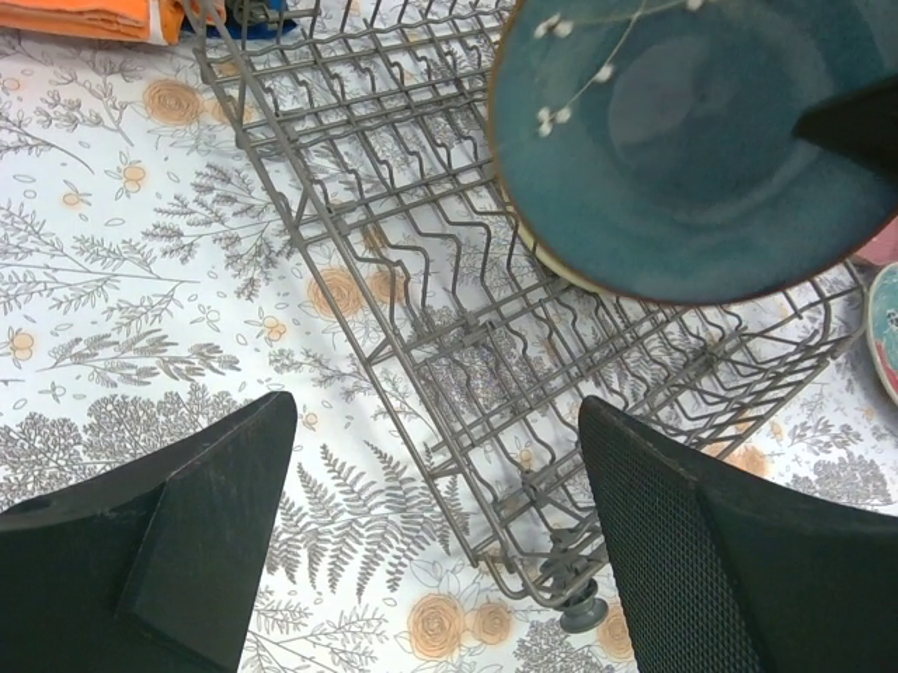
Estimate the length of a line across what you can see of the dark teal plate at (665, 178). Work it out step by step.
Actual size ≈ 16.9 cm
Edge pixels: (493, 152), (824, 152)
Size in pixels = 824 - 493 = 331 px
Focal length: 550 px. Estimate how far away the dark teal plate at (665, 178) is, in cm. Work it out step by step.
Distance from the camera = focal length · actual size / size in pixels = 550 · 16.9 / 331 = 28.1 cm
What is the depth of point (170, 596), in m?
0.084
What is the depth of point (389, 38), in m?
0.485
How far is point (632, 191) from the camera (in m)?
0.314
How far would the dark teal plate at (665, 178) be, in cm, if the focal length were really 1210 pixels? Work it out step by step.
Distance from the camera = focal length · actual size / size in pixels = 1210 · 16.9 / 331 = 61.8 cm
